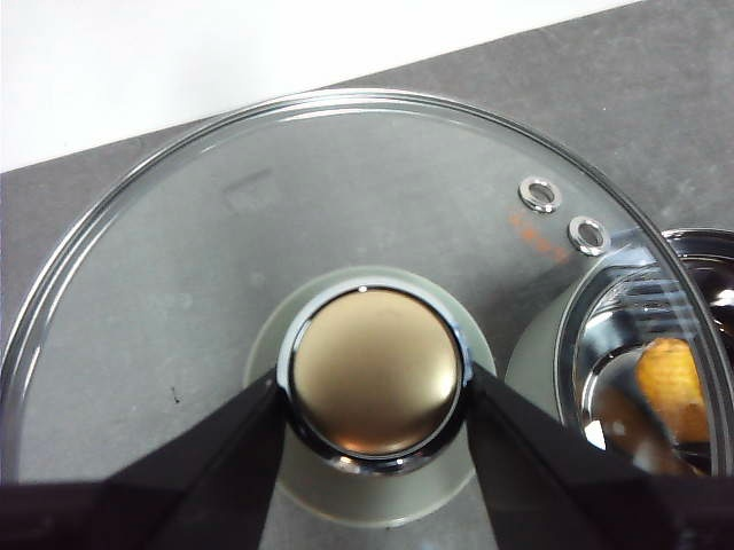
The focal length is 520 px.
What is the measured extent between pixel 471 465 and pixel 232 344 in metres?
0.378

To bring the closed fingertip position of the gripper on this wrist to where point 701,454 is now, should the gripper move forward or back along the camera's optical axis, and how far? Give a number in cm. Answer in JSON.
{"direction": "forward", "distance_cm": 21.0}

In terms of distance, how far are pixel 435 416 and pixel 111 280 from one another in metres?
0.469

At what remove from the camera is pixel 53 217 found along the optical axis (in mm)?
522

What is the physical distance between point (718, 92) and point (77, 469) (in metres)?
0.774

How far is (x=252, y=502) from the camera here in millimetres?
100

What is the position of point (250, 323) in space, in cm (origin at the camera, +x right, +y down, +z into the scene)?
(-11.5, 4.4, 48.0)

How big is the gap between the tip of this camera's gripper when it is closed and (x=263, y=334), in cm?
3.5

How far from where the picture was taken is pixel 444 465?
122 millimetres

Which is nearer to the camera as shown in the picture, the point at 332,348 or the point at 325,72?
the point at 332,348

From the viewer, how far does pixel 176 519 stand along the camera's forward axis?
72 mm

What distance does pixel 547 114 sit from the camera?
1.961ft

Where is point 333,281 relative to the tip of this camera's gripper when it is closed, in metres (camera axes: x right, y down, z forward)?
(-0.012, -0.028, 0.007)

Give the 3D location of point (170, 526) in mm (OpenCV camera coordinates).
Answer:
(-28, 34, 70)

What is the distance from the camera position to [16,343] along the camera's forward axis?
0.143 meters

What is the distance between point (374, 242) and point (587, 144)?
0.876 feet

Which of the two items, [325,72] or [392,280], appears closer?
[392,280]

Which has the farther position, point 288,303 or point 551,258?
point 551,258

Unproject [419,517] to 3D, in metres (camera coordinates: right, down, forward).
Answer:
(0.010, 0.057, 0.122)

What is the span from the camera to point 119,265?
50.1cm

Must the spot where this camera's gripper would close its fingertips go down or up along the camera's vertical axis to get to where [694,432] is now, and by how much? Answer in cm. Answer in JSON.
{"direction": "down", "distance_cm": 7.2}

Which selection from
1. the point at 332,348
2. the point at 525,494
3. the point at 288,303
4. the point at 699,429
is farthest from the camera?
the point at 699,429

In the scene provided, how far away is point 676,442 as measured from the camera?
0.354 meters

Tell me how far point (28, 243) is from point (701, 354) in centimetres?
56.1

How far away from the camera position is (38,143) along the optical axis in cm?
50.1

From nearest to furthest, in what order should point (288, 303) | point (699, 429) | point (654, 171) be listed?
point (288, 303)
point (699, 429)
point (654, 171)
